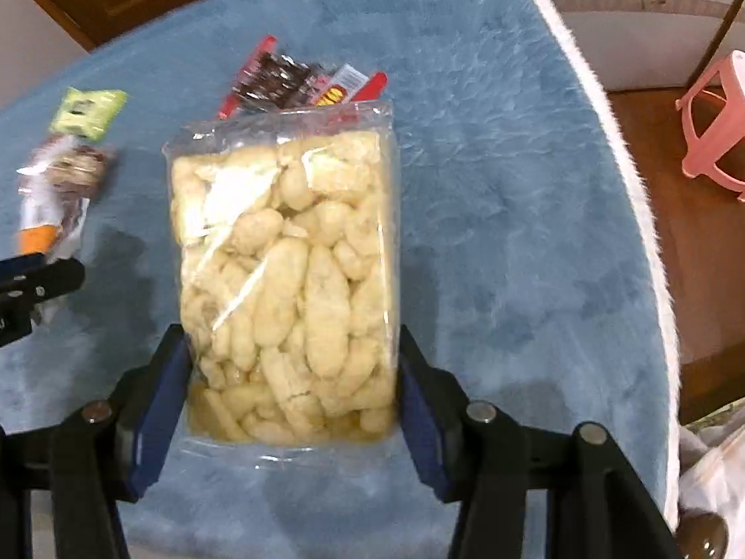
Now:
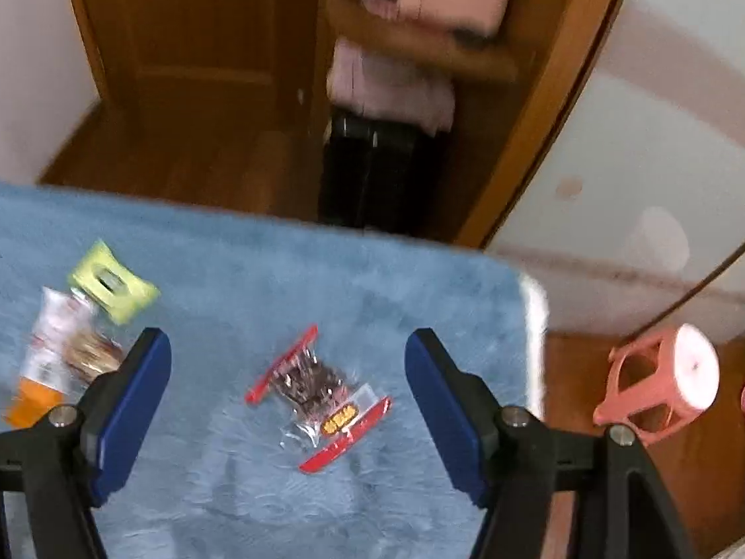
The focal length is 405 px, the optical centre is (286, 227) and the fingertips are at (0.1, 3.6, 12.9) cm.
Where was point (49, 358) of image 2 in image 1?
[41, 199]
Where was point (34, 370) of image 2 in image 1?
[30, 218]
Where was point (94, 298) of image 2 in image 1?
[69, 128]
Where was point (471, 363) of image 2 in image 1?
[465, 16]
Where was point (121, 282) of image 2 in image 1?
[91, 103]
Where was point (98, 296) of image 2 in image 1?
[73, 124]
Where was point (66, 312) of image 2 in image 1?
[47, 152]
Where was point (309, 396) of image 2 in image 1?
[282, 92]
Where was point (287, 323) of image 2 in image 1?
[246, 52]
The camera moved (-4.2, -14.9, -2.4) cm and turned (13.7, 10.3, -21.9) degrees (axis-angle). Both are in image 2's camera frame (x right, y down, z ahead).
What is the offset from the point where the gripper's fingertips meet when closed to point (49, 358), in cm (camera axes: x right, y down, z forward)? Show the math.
Same point in image 1: (41, 199)
Lens distortion: too large to triangulate
Estimated depth ≈ 27.7 cm
Right of the camera ≈ -19.4 cm
Down from the camera ≈ 10.7 cm
From the fingertips = (right, down, depth) - fingertips = (-19.4, 10.7, 27.7) - (0.1, 3.6, 12.9) = (-19.5, 7.1, 14.8) cm
Would closing now pinch that exact spot? no
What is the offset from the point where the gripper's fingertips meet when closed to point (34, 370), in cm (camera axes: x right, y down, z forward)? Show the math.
Same point in image 1: (30, 218)
Lens distortion: too large to triangulate
Estimated depth ≈ 27.0 cm
Right of the camera ≈ -20.8 cm
Down from the camera ≈ 11.7 cm
From the fingertips = (right, down, depth) - fingertips = (-20.8, 11.7, 27.0) - (0.1, 3.6, 12.9) = (-20.9, 8.1, 14.1) cm
Would closing now pinch that exact spot? no
